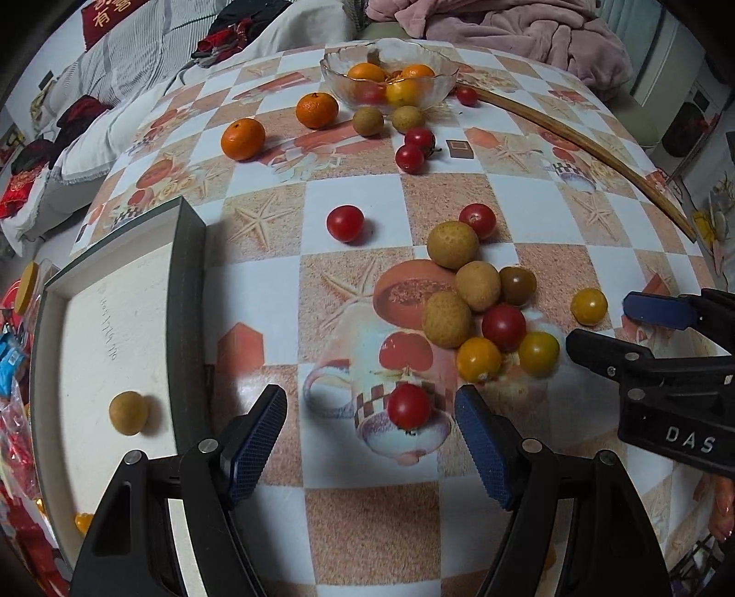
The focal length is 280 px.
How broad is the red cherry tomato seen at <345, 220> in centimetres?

I'd say 2.0 cm.

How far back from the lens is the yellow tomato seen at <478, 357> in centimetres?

It's roughly 11.8 cm from the lens.

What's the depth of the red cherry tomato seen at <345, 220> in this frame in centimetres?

The depth is 14.8 cm.

